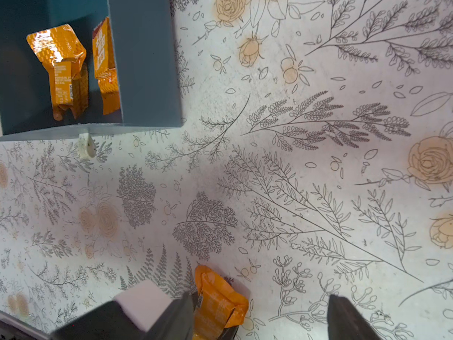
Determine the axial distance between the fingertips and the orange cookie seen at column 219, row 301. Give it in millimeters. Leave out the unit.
74
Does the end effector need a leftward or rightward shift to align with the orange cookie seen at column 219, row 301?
left
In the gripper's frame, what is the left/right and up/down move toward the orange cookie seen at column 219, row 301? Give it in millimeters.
left 32 and down 88
